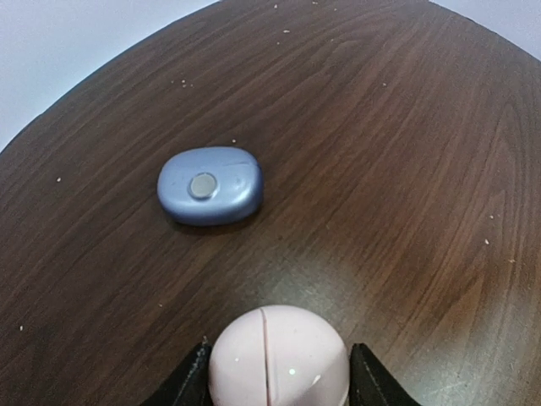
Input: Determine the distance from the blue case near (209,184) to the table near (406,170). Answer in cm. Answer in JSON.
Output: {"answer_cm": 13.3}
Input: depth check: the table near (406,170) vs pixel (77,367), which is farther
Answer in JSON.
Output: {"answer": "table near (406,170)"}
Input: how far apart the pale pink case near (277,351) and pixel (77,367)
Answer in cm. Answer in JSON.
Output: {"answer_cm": 13.7}
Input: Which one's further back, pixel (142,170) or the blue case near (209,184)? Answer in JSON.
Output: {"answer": "pixel (142,170)"}
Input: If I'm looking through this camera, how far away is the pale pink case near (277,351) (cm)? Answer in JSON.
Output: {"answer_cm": 8.1}
